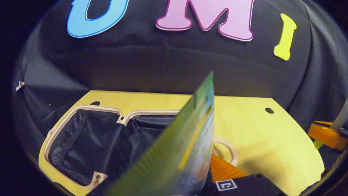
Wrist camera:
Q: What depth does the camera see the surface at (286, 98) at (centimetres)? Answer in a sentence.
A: Along the camera's viewing axis, the surface at (286, 98) is 51.7cm out.
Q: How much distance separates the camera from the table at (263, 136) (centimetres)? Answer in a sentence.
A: From where the picture was taken, the table at (263, 136) is about 31.9cm away.
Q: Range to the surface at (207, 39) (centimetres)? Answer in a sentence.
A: From the viewpoint of this photo, the surface at (207, 39) is 34.7cm away.
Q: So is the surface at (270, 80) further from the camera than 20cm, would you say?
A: yes
